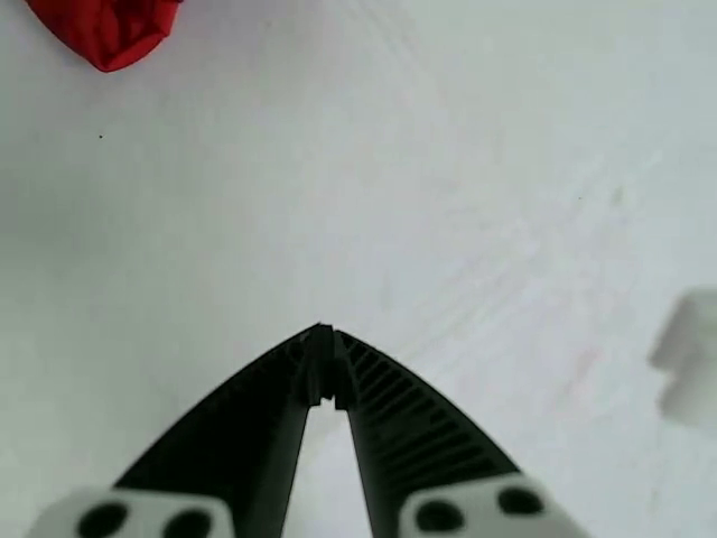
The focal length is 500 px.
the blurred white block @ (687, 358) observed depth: 24 cm
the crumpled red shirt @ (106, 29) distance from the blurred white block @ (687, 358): 28 cm
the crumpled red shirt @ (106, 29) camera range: 19 cm
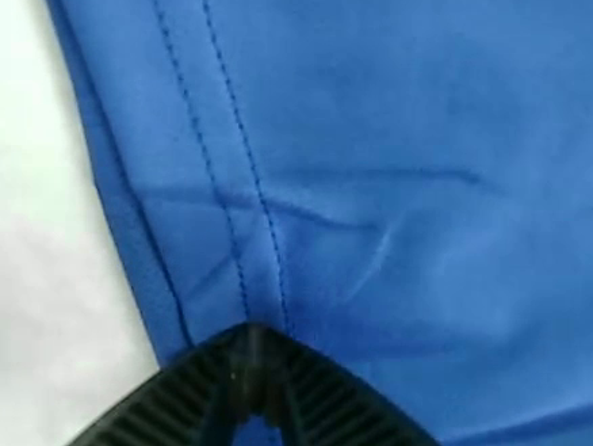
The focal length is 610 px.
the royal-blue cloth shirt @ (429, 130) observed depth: 11 cm
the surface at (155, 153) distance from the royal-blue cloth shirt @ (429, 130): 5 cm
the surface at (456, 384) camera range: 12 cm
